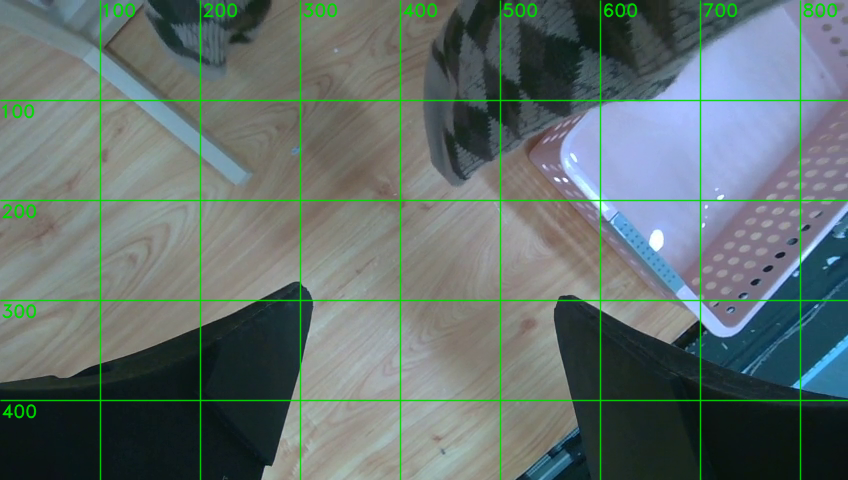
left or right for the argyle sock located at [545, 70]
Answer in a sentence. Pretty sure it's right.
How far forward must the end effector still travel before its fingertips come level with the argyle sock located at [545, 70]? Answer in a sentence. It's 3.0 cm.
